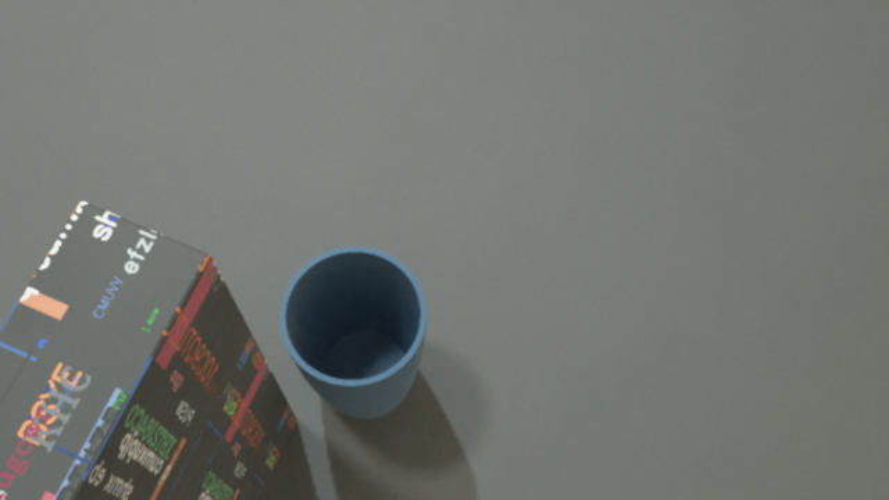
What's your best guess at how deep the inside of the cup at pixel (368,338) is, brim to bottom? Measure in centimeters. 9.1
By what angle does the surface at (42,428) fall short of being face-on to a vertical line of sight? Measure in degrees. 0
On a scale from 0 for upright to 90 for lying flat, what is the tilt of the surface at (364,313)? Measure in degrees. 7
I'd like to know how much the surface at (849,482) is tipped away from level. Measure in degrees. 0
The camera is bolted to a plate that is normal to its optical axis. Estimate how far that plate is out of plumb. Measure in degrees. 68
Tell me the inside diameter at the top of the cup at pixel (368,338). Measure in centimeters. 5.7
